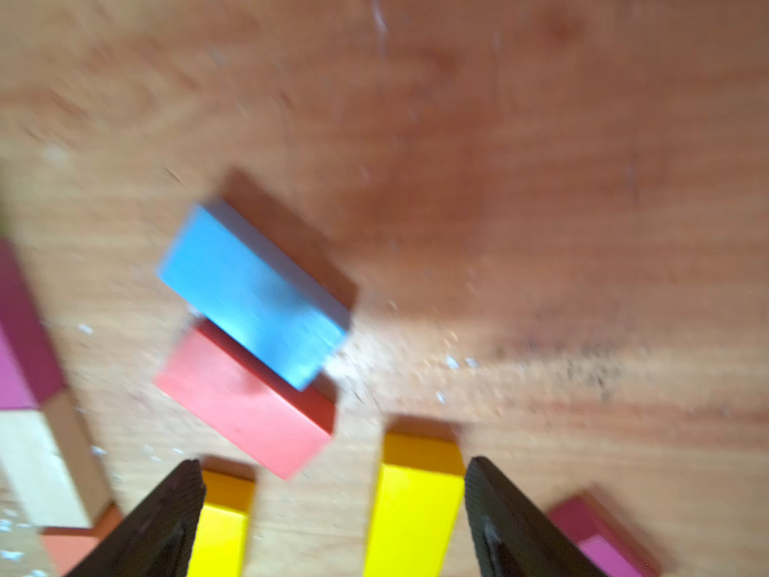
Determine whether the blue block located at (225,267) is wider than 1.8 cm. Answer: yep
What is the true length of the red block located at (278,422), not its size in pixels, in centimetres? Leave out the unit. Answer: 6.0
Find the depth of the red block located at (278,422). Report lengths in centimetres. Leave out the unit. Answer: 11.7
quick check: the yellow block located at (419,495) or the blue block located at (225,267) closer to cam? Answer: blue block
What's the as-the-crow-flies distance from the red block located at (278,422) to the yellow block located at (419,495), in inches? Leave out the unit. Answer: 2.3
